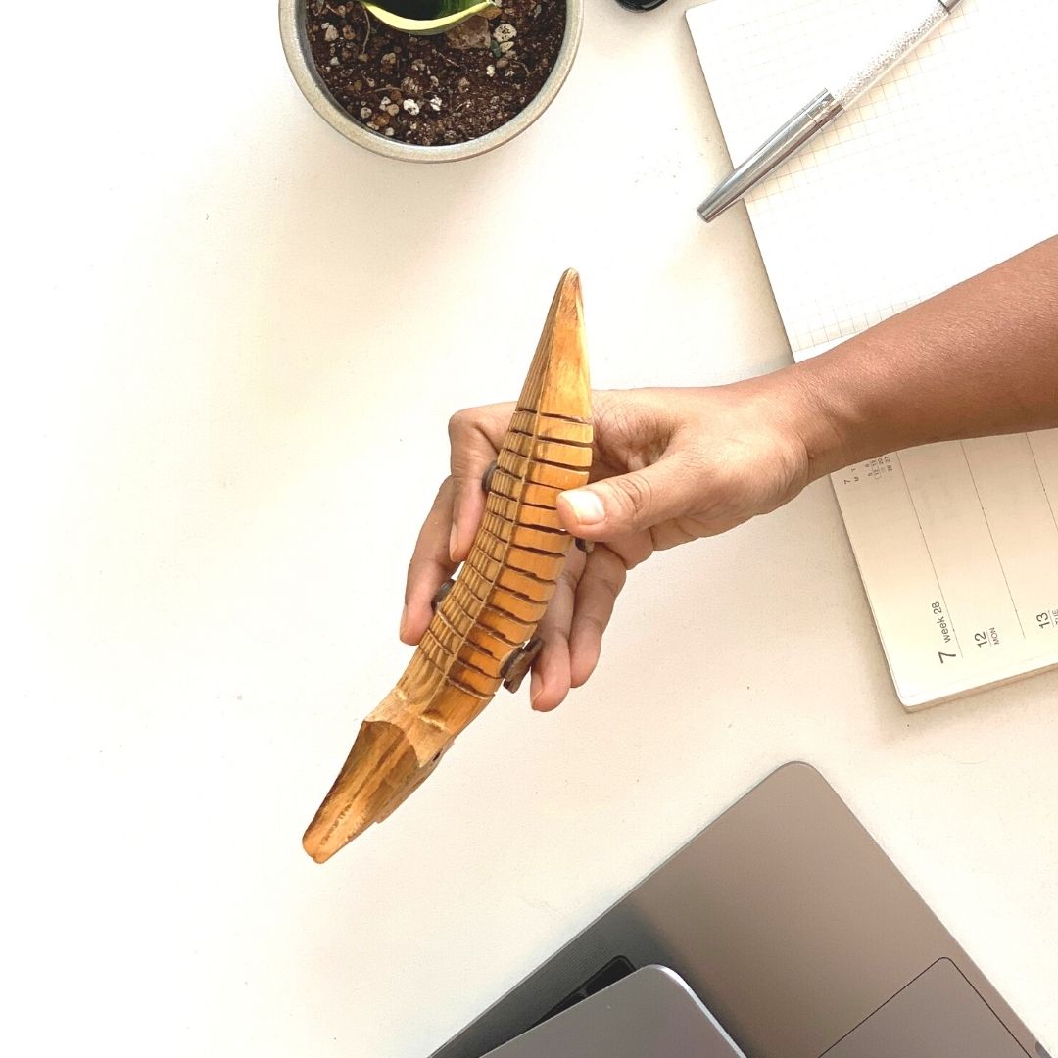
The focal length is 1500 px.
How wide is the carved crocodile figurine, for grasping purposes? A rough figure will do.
around 35 mm
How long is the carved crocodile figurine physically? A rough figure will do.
around 240 mm
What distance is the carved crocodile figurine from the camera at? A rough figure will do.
around 566 mm
